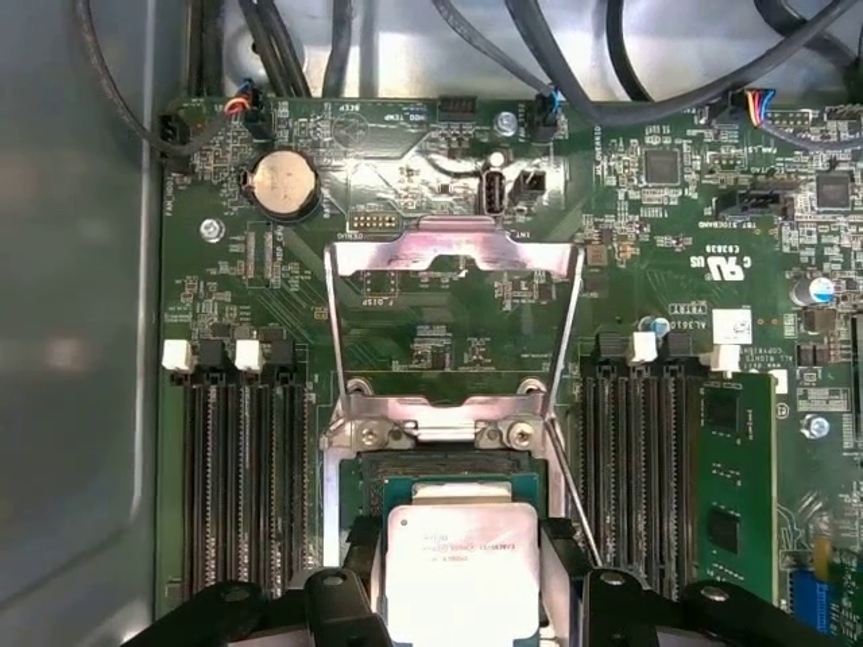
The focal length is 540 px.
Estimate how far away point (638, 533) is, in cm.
16.7
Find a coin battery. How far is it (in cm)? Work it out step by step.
Location: (285, 182)
Endpoints: (257, 158), (311, 212)
Size in pixels = sqrt((311 - 257)**2 + (212 - 158)**2) = 76 px
Actual size ~ 2.4 cm
Distance from the camera = focal length * actual size / size in pixels = 540 * 2.4 / 76 = 17.1 cm
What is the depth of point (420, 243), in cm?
12.4
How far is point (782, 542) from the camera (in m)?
0.171
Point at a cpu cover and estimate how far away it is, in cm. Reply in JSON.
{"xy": [452, 251], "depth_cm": 12.5}
